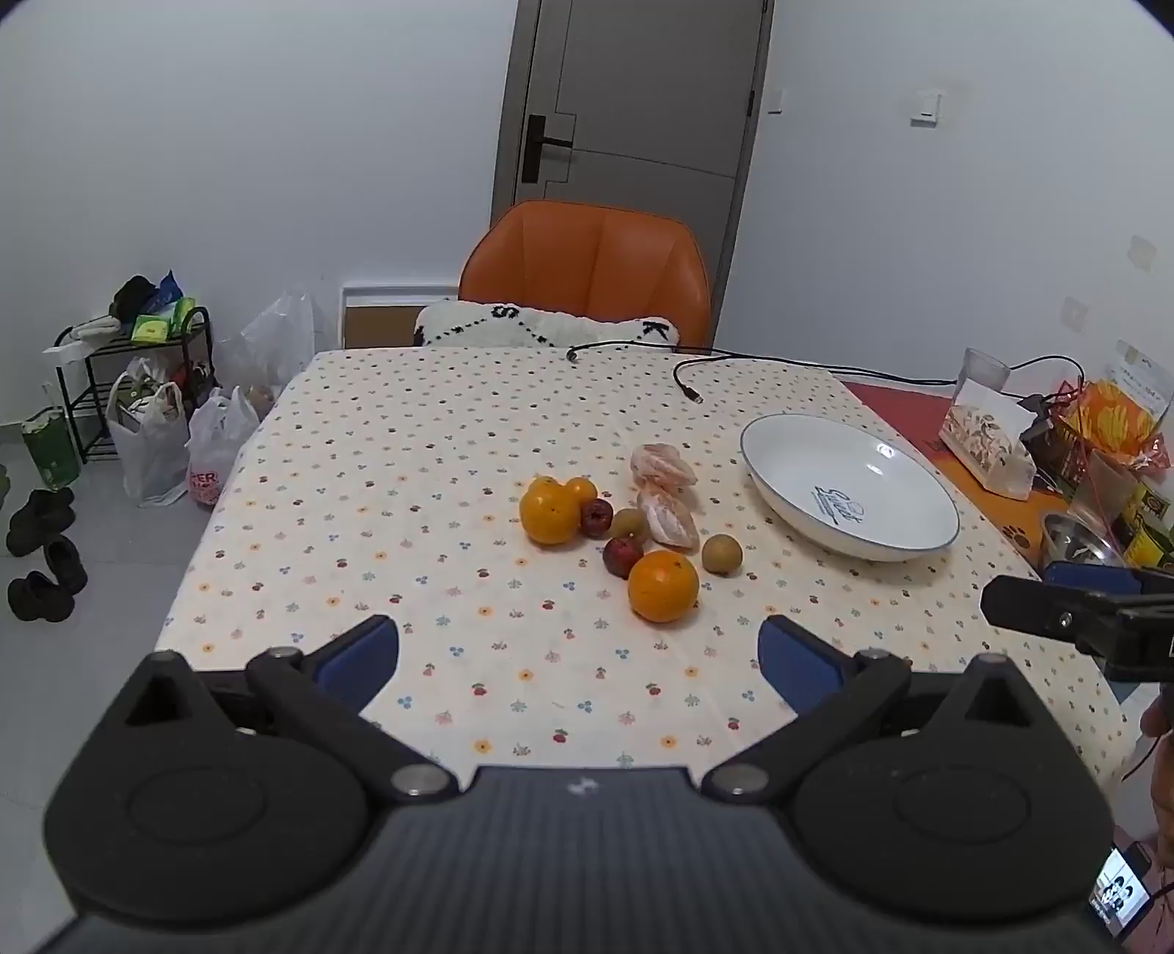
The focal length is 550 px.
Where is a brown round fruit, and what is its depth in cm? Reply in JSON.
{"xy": [723, 551], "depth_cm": 34.7}
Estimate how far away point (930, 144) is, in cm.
90.3
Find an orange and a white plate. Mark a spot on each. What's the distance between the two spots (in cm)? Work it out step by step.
Orange: pixel (662, 581), depth ≈ 29.9 cm
White plate: pixel (850, 492), depth ≈ 46.0 cm
Difference in the image plane ≈ 20.7 cm
Depth difference = 46.0 - 29.9 = 16.1 cm
Straight-line distance = sqrt(difference in the image plane^2 + depth difference^2) = sqrt(20.7^2 + 16.1^2) = 26.2 cm
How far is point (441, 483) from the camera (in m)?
0.40
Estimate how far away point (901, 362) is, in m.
1.14
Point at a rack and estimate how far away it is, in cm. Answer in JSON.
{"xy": [185, 336], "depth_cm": 136.0}
